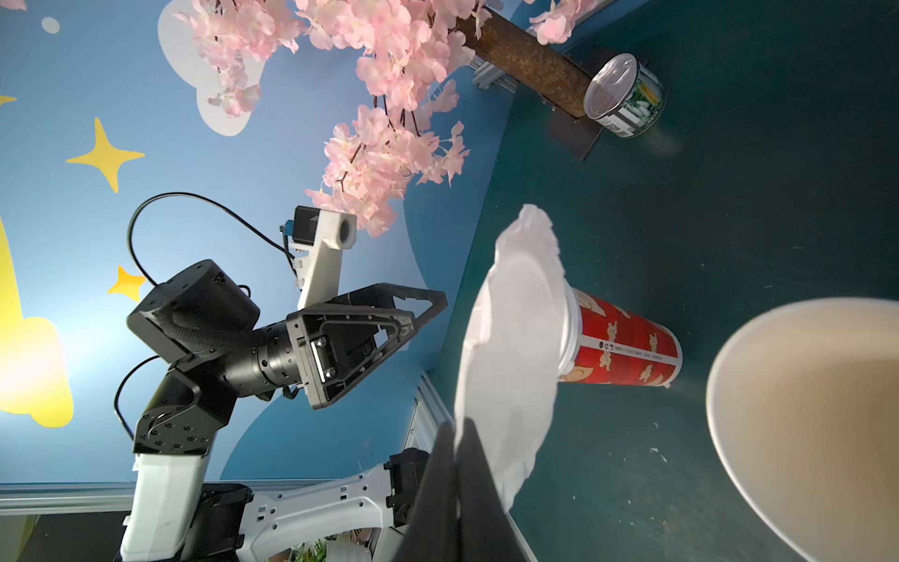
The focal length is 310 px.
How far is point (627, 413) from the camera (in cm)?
34.1
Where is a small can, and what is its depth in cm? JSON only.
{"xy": [625, 92], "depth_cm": 37.2}
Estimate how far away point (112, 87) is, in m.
0.52
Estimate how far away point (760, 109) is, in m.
0.30
